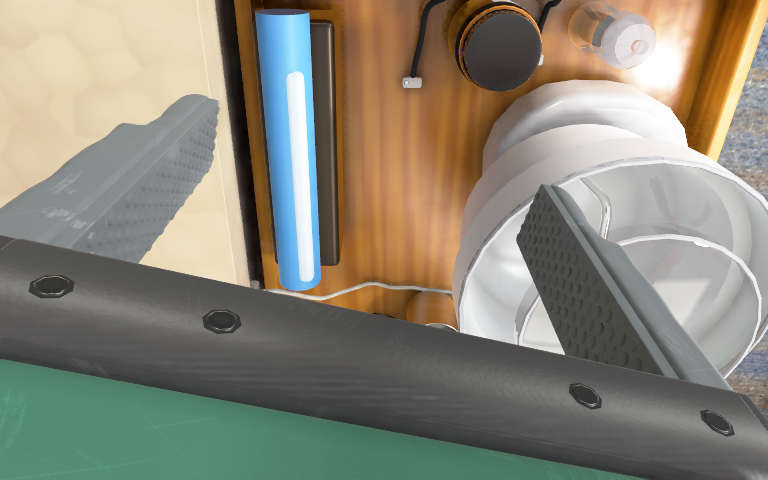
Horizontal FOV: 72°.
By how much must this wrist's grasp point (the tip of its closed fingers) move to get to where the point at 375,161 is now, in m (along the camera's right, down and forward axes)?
(-0.009, -0.083, 0.534)

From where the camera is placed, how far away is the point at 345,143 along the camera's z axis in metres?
0.706

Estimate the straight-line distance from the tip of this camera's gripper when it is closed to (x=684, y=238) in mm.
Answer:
323

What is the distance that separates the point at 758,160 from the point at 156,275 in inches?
69.17

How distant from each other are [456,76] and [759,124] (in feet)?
3.856

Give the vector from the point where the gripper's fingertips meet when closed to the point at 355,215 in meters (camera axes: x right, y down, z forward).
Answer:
(-0.038, -0.012, 0.575)

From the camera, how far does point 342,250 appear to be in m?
0.788

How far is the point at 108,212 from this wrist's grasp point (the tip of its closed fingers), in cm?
9.8

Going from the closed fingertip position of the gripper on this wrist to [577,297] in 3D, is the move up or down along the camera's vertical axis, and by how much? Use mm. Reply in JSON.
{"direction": "down", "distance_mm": 38}

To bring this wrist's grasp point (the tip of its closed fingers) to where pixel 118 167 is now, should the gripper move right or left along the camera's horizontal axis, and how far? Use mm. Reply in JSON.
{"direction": "left", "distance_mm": 55}

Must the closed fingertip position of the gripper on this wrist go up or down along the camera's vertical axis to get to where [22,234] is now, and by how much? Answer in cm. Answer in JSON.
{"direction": "down", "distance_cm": 2.2}

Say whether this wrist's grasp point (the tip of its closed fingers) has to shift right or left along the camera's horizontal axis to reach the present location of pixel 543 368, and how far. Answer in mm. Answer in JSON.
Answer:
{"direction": "right", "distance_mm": 25}

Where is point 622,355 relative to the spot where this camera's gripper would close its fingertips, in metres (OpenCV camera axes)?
(0.055, 0.048, -0.067)

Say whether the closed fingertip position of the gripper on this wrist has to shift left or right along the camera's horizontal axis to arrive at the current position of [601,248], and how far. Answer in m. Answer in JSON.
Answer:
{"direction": "right", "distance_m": 0.062}

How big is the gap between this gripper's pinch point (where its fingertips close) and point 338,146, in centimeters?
46.1

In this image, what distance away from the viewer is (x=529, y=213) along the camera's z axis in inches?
7.45

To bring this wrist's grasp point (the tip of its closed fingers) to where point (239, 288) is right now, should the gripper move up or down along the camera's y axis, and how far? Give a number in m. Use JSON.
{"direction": "down", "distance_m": 0.029}

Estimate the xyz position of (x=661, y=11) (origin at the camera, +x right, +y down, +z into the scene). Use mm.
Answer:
(326, -268, 626)

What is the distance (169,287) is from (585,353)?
0.334 ft

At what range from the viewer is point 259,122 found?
62.6 centimetres
